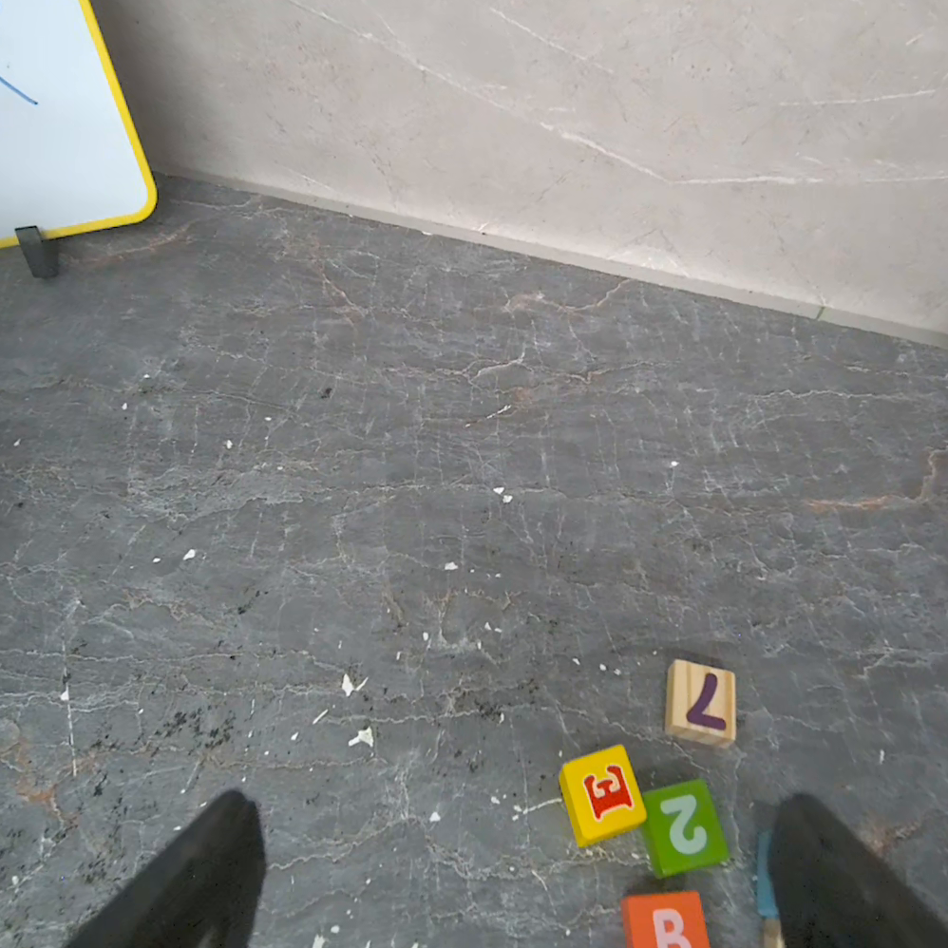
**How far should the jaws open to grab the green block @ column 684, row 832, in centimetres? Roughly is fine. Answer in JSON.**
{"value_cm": 3}

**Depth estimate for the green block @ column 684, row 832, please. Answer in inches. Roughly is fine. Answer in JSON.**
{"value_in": 11}

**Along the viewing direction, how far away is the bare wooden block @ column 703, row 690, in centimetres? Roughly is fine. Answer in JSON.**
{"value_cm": 30}

